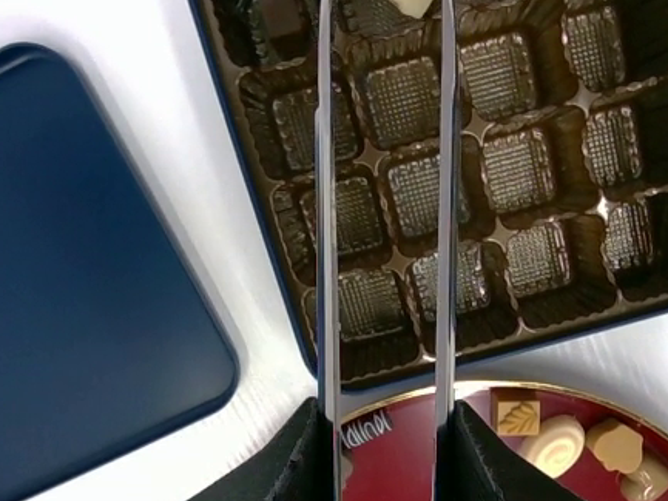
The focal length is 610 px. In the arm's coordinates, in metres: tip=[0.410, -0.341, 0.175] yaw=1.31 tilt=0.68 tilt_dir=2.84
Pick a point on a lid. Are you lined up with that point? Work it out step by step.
Lid: at (64, 339)
Going straight down, the gripper lands at: (379, 319)
Error right in the image ≈ -0.158 m
Error up in the image ≈ -0.012 m
Image right, in the arm's axes = (cos(yaw), sin(yaw)) = (cos(1.31), sin(1.31)) = (0.258, 0.966)
Image up, in the arm's axes = (-sin(yaw), cos(yaw)) = (-0.966, 0.258)
Move = error right × image right + error up × image up = -0.158 × (0.258, 0.966) + (-0.012) × (-0.966, 0.258) = (-0.029, -0.156) m
Target = tip + move = (0.410, -0.341) + (-0.029, -0.156) = (0.381, -0.497) m
Length of the move = √((-0.029)² + (-0.156)²) = 0.159 m
Lined up (within 0.02 m)? 0.159 ≥ 0.02, so no
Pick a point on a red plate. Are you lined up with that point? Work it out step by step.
Red plate: at (389, 486)
Going straight down, the gripper lands at: (379, 319)
Error right in the image ≈ 0.006 m
Error up in the image ≈ -0.092 m
Image right, in the arm's axes = (cos(yaw), sin(yaw)) = (cos(1.31), sin(1.31)) = (0.258, 0.966)
Image up, in the arm's axes = (-sin(yaw), cos(yaw)) = (-0.966, 0.258)
Move = error right × image right + error up × image up = 0.006 × (0.258, 0.966) + (-0.092) × (-0.966, 0.258) = (0.090, -0.018) m
Target = tip + move = (0.410, -0.341) + (0.090, -0.018) = (0.500, -0.359) m
Length of the move = √(0.090² + (-0.018)²) = 0.092 m
Lined up (within 0.02 m)? 0.092 ≥ 0.02, so no
